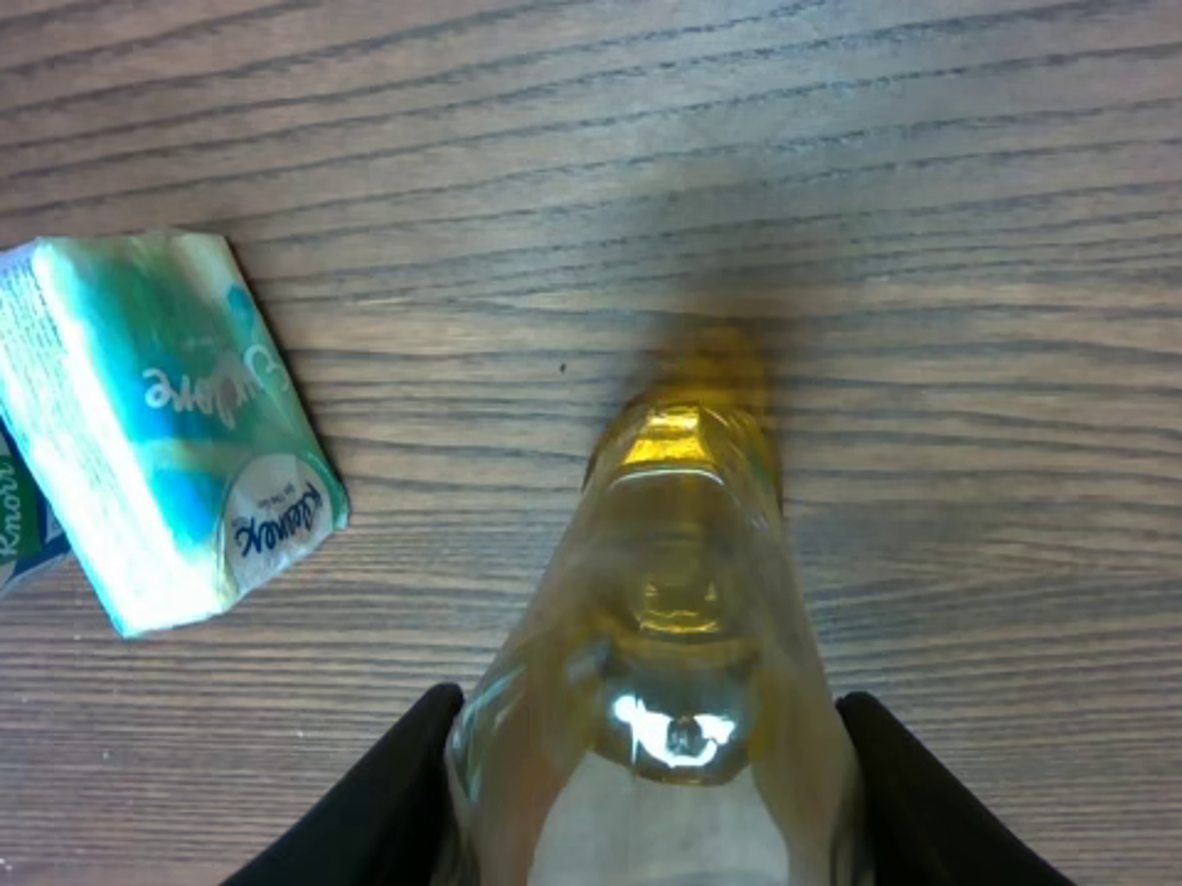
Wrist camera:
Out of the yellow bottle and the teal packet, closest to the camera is the yellow bottle.
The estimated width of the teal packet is 5.3 centimeters.
